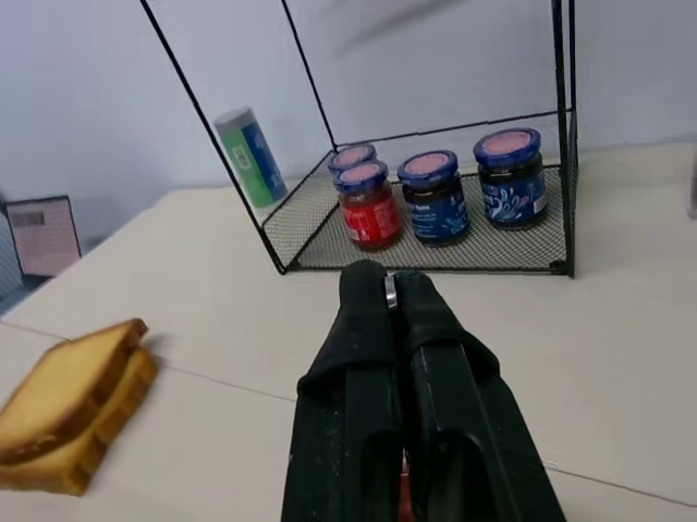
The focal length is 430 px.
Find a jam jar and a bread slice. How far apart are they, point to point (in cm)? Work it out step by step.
Jam jar: at (371, 218), depth ~ 43.8 cm
Bread slice: at (76, 375), depth ~ 38.5 cm
Difference across the image ~ 30.9 cm
Depth difference = 43.8 - 38.5 = 5.3 cm
Total distance = sqrt(difference across the image**2 + depth difference**2) = sqrt(30.9**2 + 5.3**2) = 31.4 cm
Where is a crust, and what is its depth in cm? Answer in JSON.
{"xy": [63, 429], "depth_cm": 33.7}
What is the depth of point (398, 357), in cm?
7.1
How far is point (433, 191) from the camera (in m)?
0.394
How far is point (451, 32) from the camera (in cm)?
45.9
